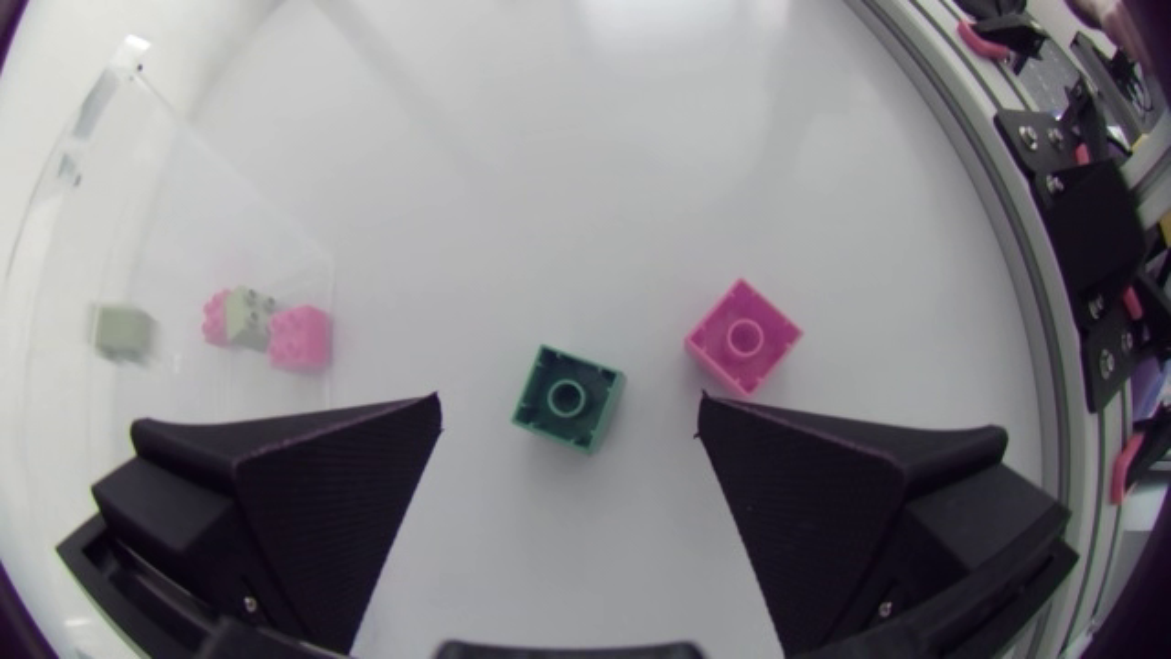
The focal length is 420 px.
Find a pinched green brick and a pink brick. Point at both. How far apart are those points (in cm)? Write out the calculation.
Pinched green brick: pixel (571, 394), depth ≈ 15.0 cm
Pink brick: pixel (745, 335), depth ≈ 13.8 cm
Gap across the image ≈ 6.6 cm
Depth gap = 15.0 − 13.8 = 1.2 cm
Straight-line distance = √(gap across the image² + depth gap²) = √(6.6² + 1.2²) = 6.7 cm
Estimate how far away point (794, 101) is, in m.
0.179
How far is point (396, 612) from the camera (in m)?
0.148
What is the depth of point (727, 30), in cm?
20.3
